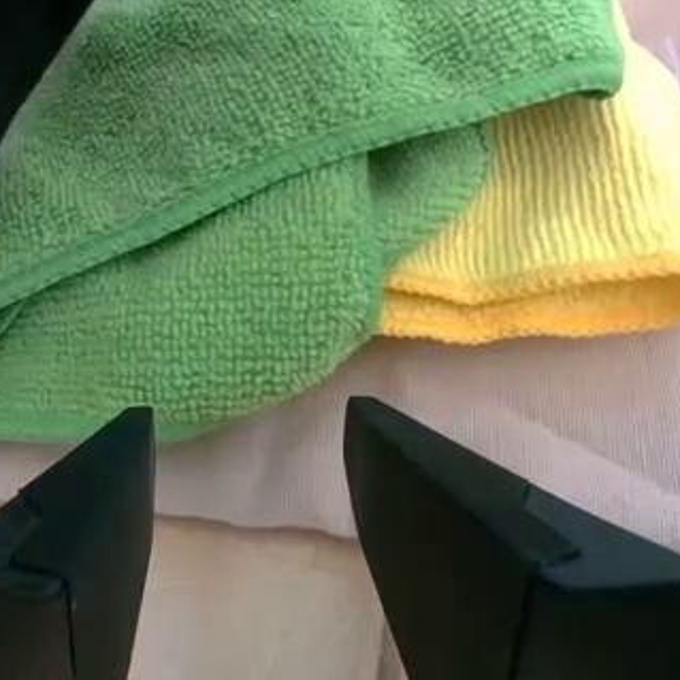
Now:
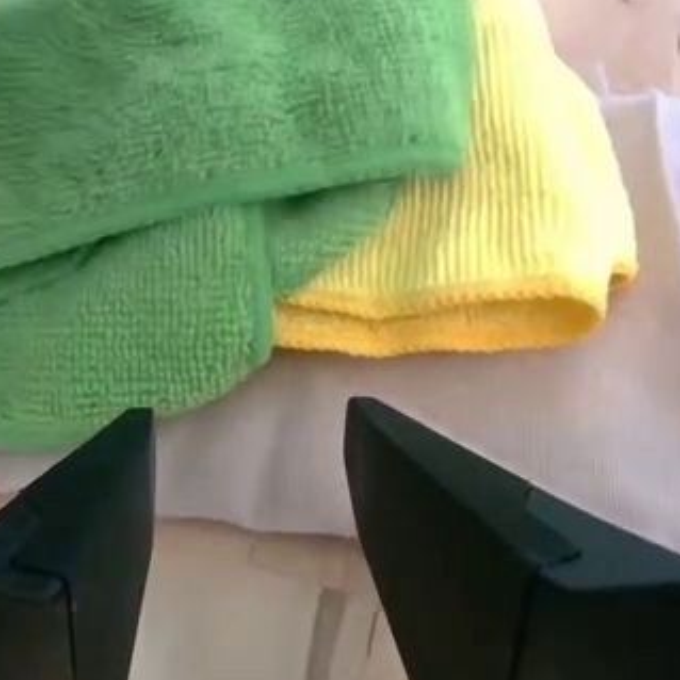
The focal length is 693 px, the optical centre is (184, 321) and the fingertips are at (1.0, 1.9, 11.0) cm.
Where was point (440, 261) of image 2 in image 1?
[534, 242]
